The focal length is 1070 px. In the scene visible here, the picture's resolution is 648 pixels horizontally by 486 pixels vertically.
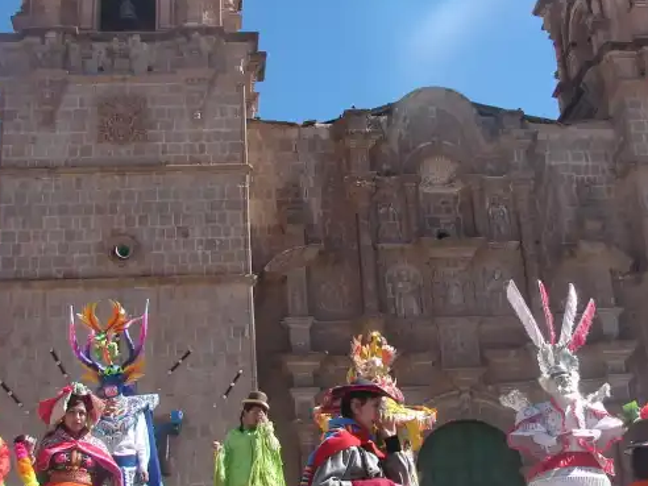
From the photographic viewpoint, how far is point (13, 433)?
15375mm

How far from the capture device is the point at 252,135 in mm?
18290

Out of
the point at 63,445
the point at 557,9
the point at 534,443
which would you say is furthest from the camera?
the point at 557,9

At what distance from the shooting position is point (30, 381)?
1577 cm

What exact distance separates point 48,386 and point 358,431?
34.2 ft

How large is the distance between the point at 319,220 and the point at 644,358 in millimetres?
5784

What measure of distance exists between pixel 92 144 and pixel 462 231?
622 cm

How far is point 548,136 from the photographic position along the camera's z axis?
1851 cm

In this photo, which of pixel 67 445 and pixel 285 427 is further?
pixel 285 427

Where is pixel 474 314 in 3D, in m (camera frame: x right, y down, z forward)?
(2.45, 1.16, 17.29)

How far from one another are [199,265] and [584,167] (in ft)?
22.7

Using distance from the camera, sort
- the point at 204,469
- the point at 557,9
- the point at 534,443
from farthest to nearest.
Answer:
the point at 557,9 → the point at 204,469 → the point at 534,443

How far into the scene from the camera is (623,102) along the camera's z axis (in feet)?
60.2

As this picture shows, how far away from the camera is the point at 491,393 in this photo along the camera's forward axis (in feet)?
54.9

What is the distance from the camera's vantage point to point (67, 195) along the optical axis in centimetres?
1704

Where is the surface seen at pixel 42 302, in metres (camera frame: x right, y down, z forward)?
(-4.15, 0.87, 16.27)

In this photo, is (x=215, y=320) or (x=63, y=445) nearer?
(x=63, y=445)

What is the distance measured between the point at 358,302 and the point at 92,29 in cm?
644

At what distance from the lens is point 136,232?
1682cm

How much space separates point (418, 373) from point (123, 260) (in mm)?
4893

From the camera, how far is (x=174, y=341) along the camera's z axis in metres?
16.1

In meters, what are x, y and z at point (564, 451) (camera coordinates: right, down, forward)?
(2.38, 2.06, 10.51)

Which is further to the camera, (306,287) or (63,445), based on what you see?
(306,287)
